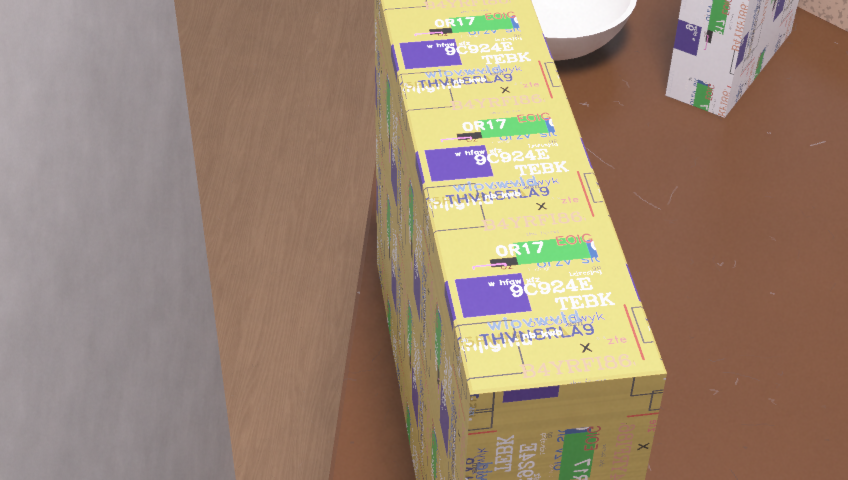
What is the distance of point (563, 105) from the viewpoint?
47.3 cm

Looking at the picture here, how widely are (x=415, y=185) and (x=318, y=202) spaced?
149.1cm

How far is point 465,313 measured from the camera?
403mm

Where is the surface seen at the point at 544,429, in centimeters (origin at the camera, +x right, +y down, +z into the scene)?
(3.4, 5.4, 39.8)

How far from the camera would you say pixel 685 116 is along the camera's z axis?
2.379 ft

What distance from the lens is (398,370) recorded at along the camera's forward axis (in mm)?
586

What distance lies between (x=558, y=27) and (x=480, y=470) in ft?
1.363

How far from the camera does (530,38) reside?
0.501m

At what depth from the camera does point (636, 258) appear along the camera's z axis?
25.54 inches

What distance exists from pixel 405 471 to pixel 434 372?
0.111 meters

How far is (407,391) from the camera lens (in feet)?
1.824

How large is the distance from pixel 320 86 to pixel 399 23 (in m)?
1.646

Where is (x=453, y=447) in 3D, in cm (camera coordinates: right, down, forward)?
(0.9, 6.4, 42.8)

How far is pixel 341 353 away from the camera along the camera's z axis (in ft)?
5.729

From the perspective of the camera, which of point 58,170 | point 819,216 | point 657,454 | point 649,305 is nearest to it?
point 657,454

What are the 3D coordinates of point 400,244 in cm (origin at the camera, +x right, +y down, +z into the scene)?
(-0.9, 0.2, 53.0)

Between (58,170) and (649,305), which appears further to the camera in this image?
(58,170)

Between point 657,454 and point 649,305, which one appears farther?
point 649,305

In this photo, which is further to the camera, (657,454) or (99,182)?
(99,182)

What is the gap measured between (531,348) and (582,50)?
1.208 feet

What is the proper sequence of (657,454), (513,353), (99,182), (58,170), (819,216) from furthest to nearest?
(99,182)
(58,170)
(819,216)
(657,454)
(513,353)

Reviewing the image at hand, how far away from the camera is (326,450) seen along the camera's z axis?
5.369ft

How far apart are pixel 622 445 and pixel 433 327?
0.076 metres
